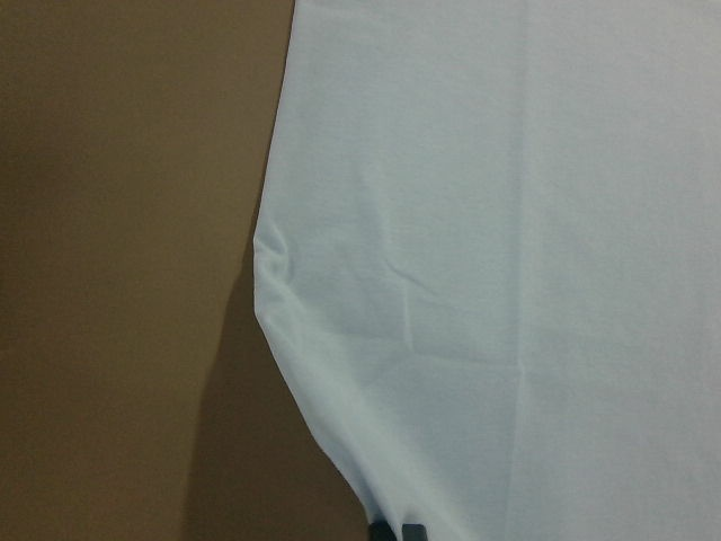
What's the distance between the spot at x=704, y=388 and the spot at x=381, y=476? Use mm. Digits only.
201
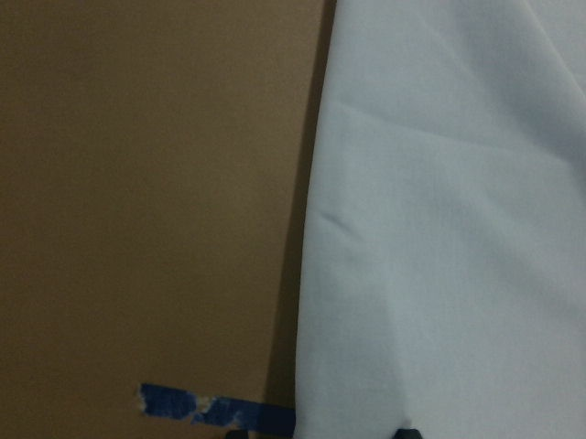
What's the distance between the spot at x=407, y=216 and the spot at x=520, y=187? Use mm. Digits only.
62
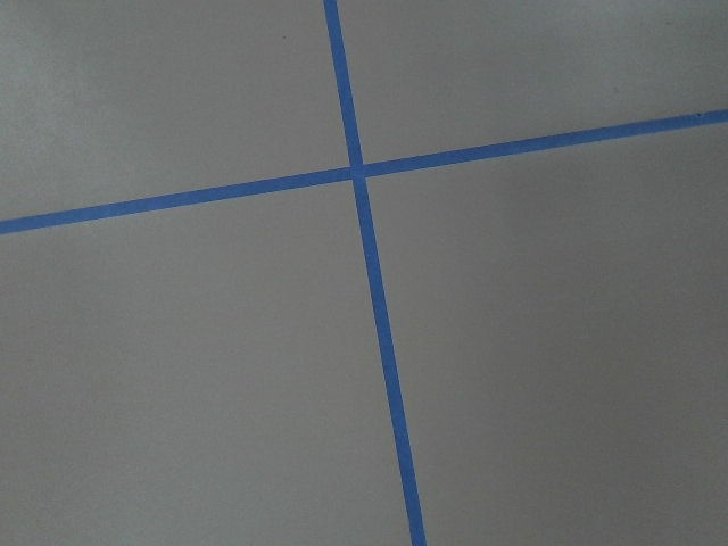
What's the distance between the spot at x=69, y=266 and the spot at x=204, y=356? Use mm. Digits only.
119
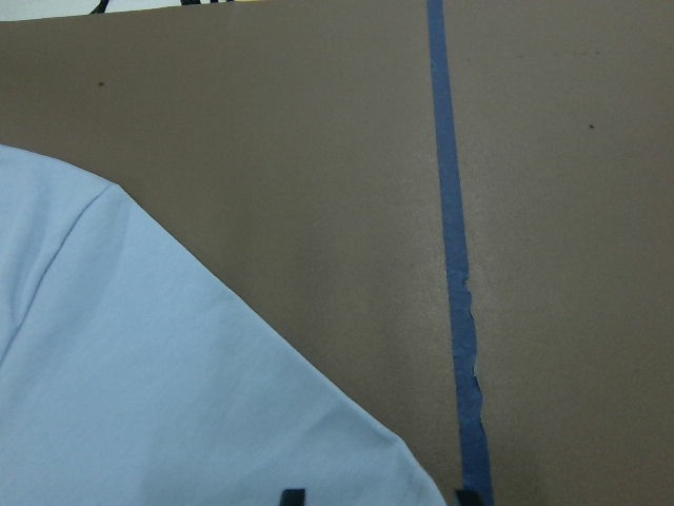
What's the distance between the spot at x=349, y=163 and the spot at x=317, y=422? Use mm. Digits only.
134
